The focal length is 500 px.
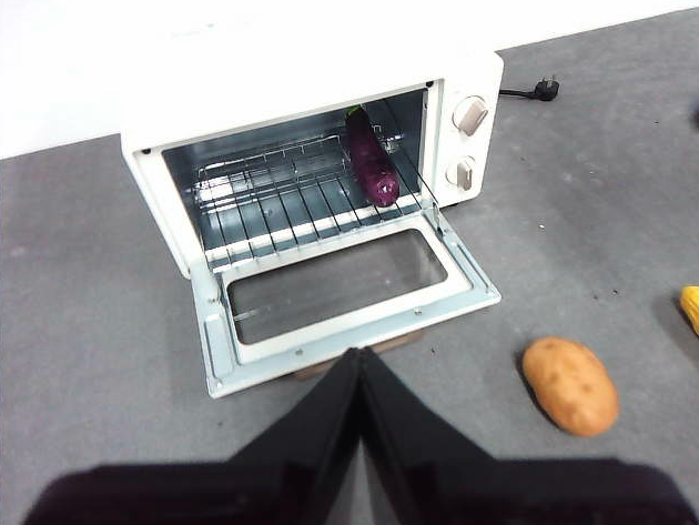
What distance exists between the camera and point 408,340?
1.723 feet

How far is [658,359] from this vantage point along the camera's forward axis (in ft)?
1.613

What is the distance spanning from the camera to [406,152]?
60.4 cm

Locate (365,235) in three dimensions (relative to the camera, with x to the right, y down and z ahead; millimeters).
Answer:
(18, -30, 572)

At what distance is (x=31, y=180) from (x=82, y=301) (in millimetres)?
269

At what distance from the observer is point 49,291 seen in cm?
59.8

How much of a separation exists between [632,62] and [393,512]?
98.0 centimetres

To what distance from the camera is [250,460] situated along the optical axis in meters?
0.079

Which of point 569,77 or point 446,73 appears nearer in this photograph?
point 446,73

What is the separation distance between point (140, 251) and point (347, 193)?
0.267 m

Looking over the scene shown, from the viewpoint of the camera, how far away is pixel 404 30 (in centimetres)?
52.5

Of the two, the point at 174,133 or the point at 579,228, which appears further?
the point at 579,228

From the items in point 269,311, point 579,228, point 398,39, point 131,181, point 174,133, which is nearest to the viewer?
point 174,133

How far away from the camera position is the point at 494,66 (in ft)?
1.572

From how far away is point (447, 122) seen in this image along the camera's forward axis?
51.2cm

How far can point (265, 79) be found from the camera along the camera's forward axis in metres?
0.478

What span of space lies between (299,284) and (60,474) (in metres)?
0.287

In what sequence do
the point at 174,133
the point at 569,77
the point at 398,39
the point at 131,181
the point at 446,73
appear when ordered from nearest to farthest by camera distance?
the point at 174,133, the point at 446,73, the point at 398,39, the point at 131,181, the point at 569,77

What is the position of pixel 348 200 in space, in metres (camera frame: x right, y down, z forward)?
(-0.001, -0.075, 0.608)

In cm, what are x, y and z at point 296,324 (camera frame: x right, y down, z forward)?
(-5.7, 6.7, 54.6)

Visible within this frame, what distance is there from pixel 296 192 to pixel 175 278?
6.97 inches

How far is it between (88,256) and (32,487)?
27.8 cm

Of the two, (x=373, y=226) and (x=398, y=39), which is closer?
(x=398, y=39)
